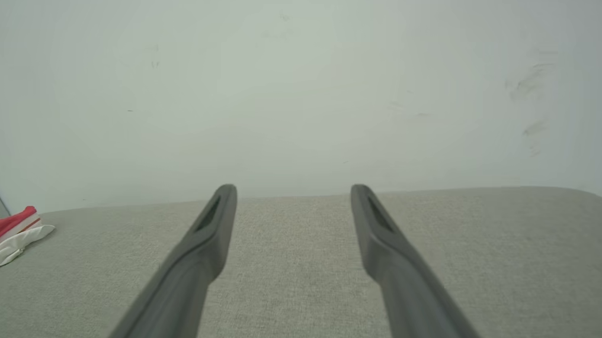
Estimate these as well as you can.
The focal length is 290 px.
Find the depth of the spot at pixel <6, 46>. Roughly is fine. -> 0.66 meters
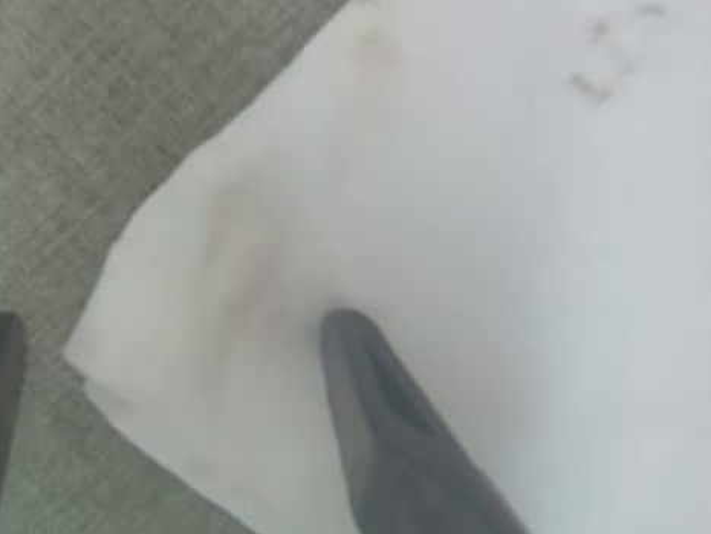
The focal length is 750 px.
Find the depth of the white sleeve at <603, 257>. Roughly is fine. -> 0.11 meters
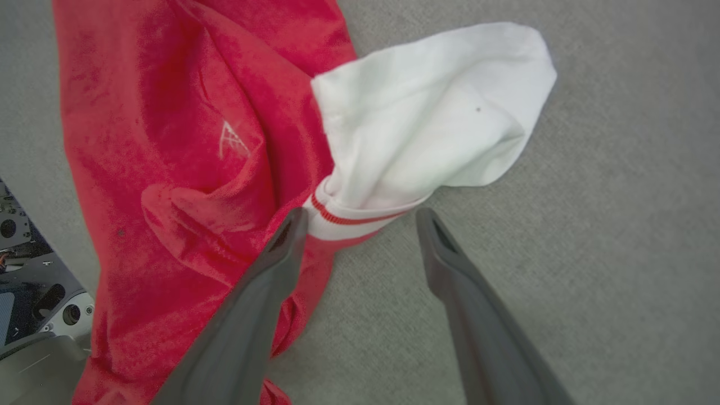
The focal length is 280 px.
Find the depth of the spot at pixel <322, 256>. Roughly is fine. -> 0.13 meters
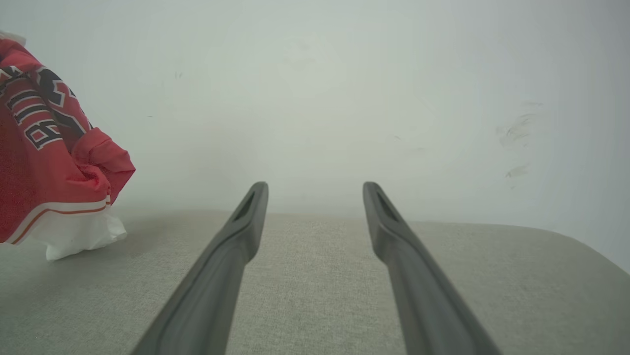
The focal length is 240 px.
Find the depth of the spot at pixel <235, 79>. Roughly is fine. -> 0.54 meters
